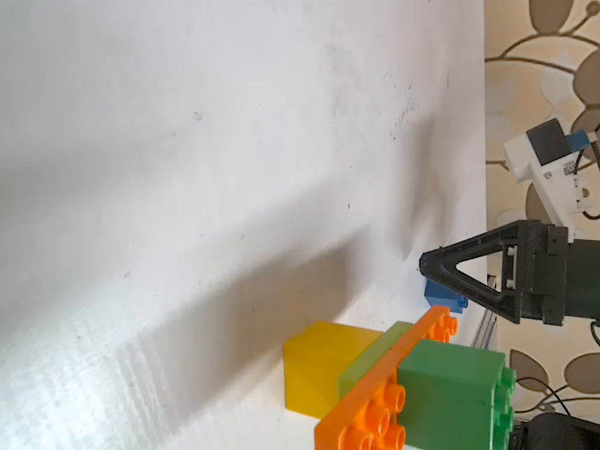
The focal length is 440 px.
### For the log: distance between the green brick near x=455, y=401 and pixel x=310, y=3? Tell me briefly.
approx 17.5 cm

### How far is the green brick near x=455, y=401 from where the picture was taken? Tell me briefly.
It's 15.7 cm away.

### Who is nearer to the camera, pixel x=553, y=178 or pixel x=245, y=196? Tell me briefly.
Should be pixel x=245, y=196.

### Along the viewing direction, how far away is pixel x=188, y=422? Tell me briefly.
Estimated at 16.0 cm.

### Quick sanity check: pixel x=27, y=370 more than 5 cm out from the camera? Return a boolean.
true

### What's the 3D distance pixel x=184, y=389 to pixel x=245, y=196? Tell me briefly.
It comes to 6.9 cm.

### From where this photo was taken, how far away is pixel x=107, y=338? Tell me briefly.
13.4 cm.

